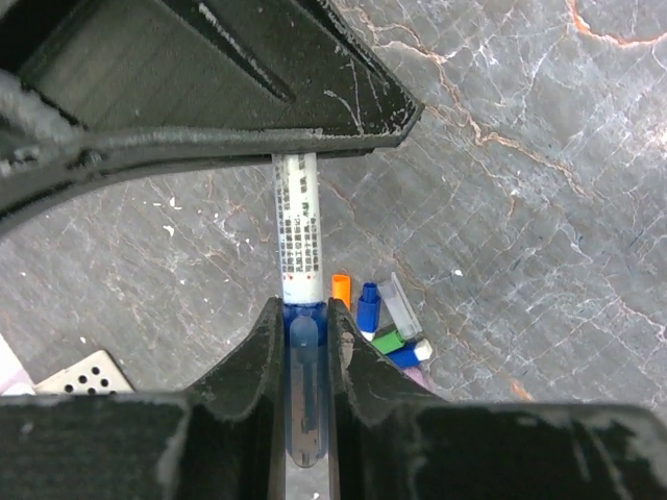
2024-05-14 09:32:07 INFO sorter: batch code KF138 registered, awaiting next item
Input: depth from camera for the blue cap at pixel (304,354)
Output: ~11.1 cm.
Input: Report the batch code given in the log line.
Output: The batch code is KF138.
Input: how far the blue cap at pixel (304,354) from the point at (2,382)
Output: ~60.8 cm.
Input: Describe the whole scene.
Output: Dark gripper fingers hold a slim tube-like object with a white printed section and a blue section, above a grey surface with pale and rusty veins. Behind it lies a small cluster of colourful cap-like pieces in orange, blue, green, clear and pink. A large black object fills the upper left, and part of a white piece with dark holes shows at the lower left.
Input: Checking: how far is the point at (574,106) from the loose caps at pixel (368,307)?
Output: ~16.4 cm.
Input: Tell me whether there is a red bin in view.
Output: No, there isn't.
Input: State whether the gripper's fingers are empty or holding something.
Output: Holding something
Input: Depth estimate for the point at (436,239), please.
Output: ~27.7 cm.
